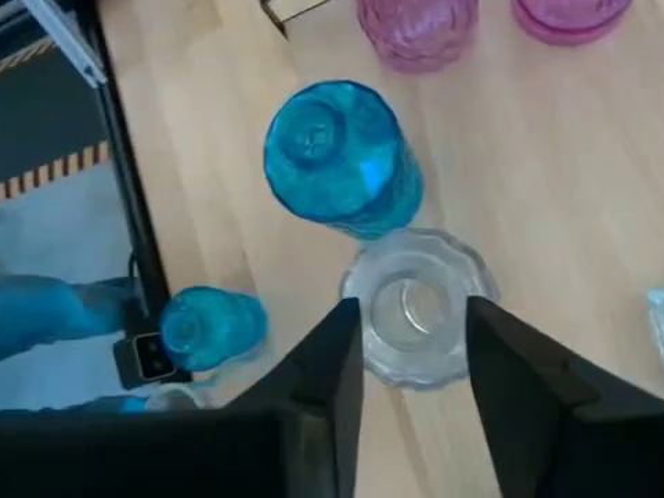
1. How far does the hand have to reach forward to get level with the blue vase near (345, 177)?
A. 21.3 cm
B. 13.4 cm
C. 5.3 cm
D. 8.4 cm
D
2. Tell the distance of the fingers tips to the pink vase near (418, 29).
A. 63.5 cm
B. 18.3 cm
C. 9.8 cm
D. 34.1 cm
B
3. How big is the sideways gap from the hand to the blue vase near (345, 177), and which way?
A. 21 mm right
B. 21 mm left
B
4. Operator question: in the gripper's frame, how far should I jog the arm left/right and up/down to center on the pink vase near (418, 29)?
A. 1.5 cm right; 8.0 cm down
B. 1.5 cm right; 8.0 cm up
B
